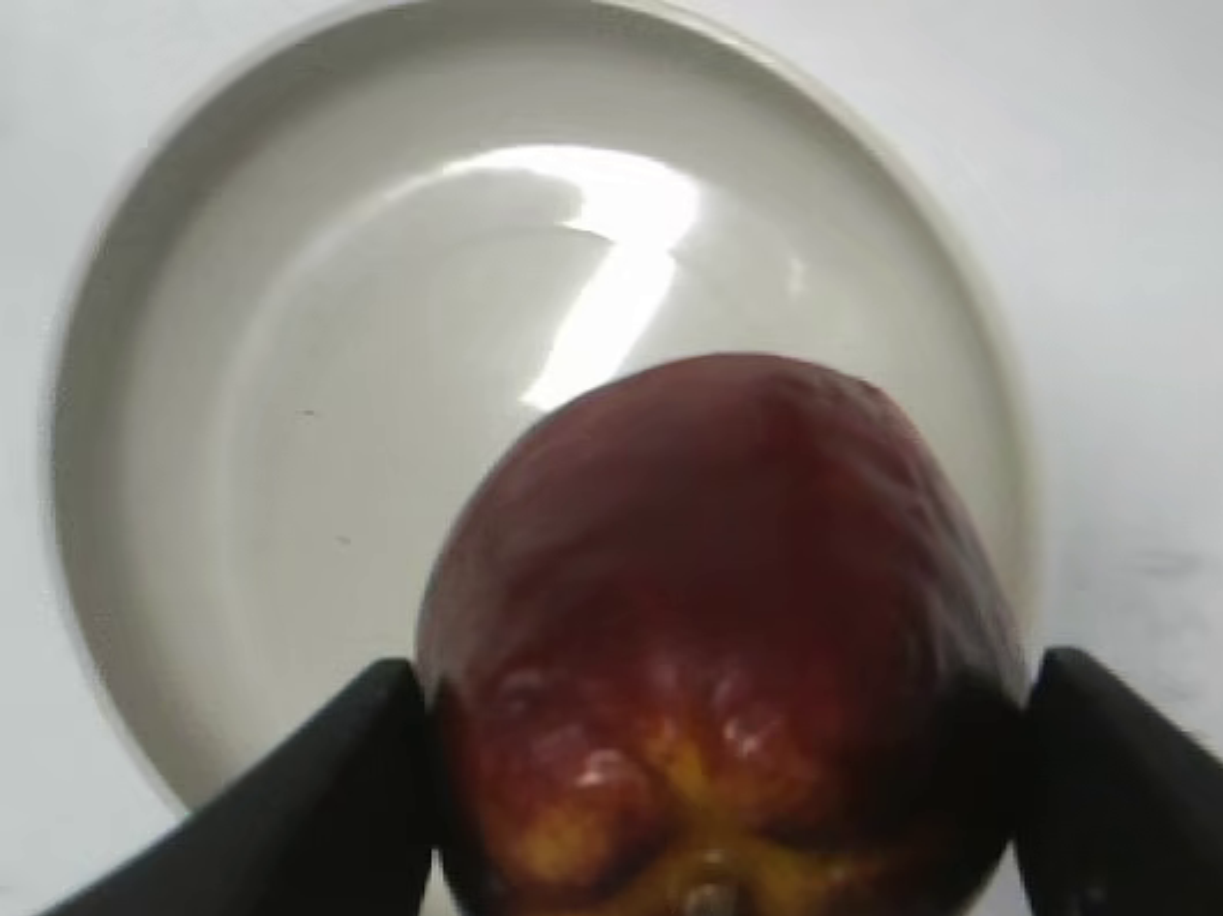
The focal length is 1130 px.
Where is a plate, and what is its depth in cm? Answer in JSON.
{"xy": [211, 393], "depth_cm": 23.4}
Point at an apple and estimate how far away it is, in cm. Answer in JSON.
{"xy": [721, 695], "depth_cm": 9.2}
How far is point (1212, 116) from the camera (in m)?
0.223
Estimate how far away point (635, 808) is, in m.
0.091
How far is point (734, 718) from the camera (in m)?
0.091
